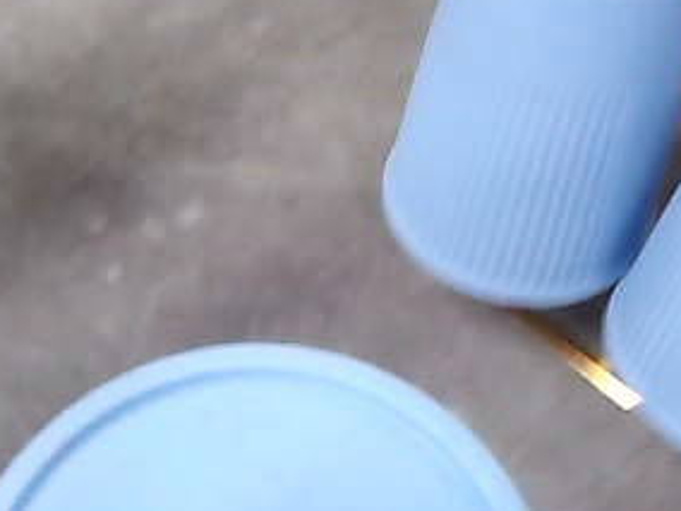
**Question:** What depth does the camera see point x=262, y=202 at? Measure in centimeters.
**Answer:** 39

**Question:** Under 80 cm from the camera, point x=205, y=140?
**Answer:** yes

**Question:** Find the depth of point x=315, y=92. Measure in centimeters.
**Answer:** 43

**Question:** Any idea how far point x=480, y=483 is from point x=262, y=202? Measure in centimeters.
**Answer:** 30

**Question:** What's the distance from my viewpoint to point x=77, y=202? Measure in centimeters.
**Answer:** 39

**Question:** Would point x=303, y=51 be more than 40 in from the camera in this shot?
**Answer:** no

